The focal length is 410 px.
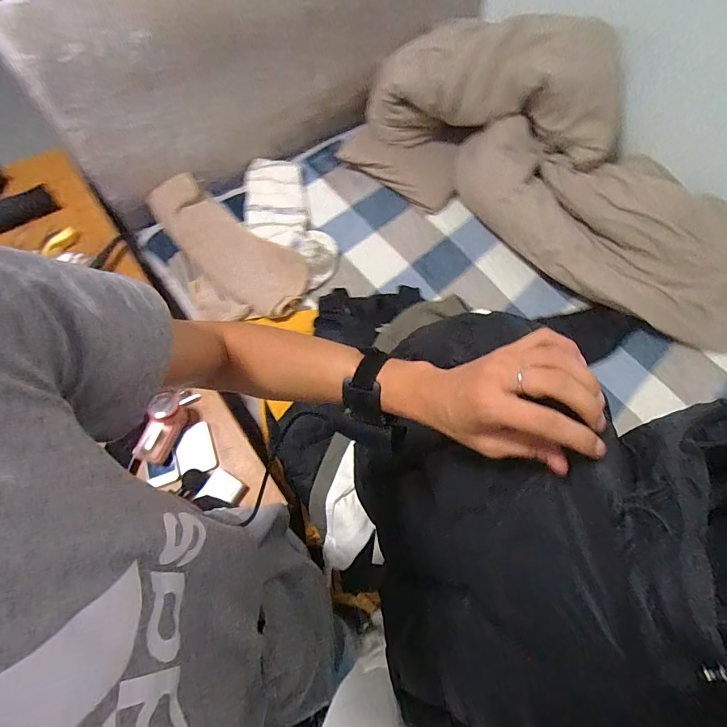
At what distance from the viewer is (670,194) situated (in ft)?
3.75

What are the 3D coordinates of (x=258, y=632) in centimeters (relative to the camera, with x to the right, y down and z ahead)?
(-8.6, 22.3, 35.0)

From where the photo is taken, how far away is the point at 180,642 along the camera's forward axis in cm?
25.2

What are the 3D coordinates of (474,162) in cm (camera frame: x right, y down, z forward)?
(35.3, -64.0, 124.9)

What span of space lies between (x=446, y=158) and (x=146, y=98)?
34.81 inches

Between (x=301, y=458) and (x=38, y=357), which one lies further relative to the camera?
(x=301, y=458)

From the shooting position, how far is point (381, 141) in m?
1.31

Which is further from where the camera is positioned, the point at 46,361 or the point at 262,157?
the point at 262,157

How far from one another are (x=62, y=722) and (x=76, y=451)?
4.33 inches

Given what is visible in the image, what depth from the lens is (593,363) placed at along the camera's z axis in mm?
1192

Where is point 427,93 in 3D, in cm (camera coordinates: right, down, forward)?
(19.4, -80.8, 117.5)

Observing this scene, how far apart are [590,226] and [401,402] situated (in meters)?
1.13

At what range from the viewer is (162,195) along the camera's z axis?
1287mm

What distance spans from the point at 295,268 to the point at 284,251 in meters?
0.07

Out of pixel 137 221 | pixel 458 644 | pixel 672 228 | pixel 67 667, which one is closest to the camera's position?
pixel 67 667

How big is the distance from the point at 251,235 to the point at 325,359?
996mm

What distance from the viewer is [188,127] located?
123.1 centimetres

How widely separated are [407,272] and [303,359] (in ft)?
3.04

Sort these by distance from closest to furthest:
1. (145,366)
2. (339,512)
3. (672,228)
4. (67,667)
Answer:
(67,667), (145,366), (339,512), (672,228)

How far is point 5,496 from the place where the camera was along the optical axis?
6.90 inches

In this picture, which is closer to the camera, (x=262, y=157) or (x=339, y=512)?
(x=339, y=512)

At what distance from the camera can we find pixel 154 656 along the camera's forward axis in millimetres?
228

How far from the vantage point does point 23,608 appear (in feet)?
0.54
